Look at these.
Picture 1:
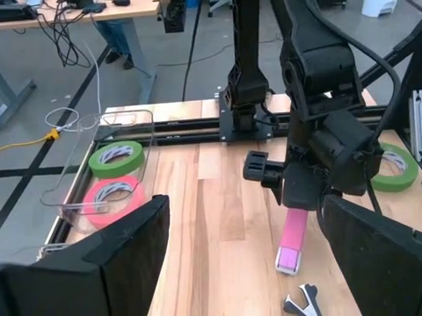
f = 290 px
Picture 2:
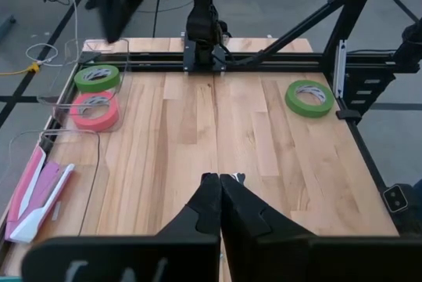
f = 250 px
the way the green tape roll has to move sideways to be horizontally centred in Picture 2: left.
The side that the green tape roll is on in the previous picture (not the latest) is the left.
